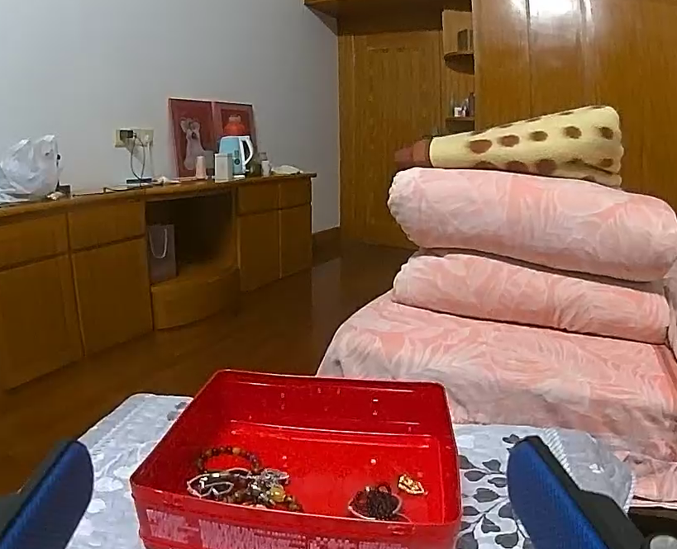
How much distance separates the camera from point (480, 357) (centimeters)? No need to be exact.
Estimated at 91 centimeters.

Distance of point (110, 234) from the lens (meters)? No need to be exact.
Estimated at 1.79 meters.

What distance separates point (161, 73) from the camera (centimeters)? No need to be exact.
248 centimeters from the camera.

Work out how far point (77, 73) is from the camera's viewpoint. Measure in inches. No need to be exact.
The camera is 79 inches from point (77, 73).

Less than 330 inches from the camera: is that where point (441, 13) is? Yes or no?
Yes

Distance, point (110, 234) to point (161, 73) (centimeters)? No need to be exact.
About 117 centimeters.

